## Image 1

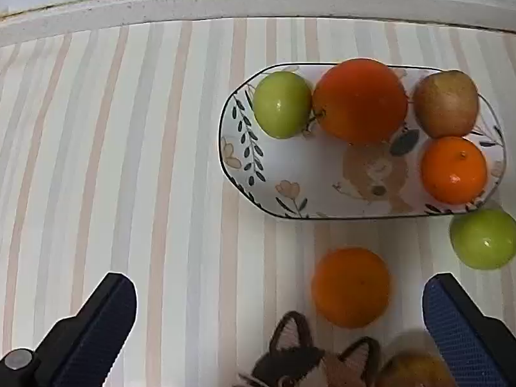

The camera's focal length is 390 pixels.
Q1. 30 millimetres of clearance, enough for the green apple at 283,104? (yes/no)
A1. No.

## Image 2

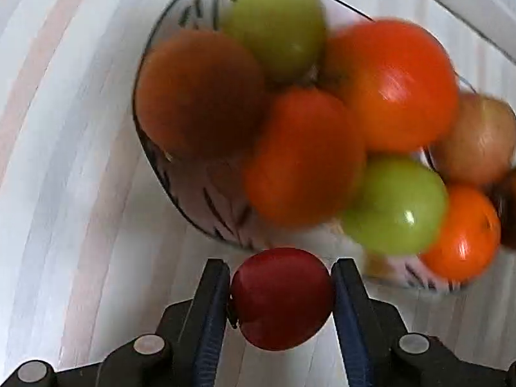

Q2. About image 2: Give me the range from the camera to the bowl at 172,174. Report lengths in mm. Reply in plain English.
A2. 185 millimetres, roughly.

